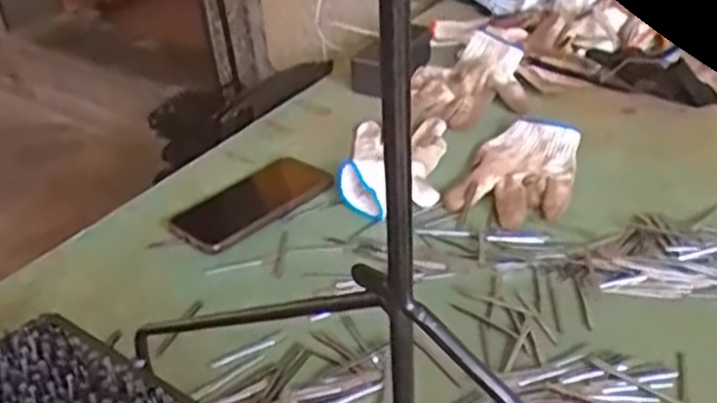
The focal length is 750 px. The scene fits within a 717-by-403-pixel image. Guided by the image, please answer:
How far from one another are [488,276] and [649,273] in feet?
0.447

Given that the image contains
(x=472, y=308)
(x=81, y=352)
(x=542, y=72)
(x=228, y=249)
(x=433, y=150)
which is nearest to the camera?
(x=81, y=352)

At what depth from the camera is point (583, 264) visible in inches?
25.81

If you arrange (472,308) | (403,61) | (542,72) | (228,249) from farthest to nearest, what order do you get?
(542,72), (228,249), (472,308), (403,61)

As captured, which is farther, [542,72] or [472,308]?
[542,72]

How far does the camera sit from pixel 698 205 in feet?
2.444

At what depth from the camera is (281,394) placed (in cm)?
55.0

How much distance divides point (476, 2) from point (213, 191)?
0.592 metres

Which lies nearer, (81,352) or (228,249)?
(81,352)

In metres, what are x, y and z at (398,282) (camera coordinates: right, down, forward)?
(0.016, 0.032, 0.291)

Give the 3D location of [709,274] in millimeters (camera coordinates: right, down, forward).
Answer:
(301, 62, 639)

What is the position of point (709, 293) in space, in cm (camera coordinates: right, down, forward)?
(29.3, 7.7, 62.3)

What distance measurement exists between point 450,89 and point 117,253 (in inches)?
17.90

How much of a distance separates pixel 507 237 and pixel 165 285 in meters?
0.320

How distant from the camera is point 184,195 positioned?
2.518 feet

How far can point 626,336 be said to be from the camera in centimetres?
58.4

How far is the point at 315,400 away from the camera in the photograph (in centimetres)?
54.3

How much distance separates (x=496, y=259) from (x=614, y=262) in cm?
10.1

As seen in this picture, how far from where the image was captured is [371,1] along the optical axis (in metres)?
1.403

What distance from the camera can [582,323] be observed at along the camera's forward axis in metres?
0.596

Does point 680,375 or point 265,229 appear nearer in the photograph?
point 680,375

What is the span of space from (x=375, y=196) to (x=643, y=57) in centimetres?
43.2

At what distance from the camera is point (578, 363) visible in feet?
1.851
